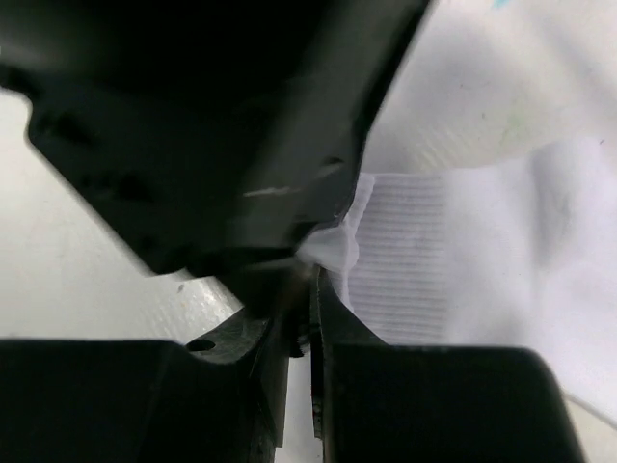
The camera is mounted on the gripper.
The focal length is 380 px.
side offset the white ribbed fabric sock at (496, 255): right: 79 mm
the white ribbed fabric sock at (496, 255) observed depth: 156 mm
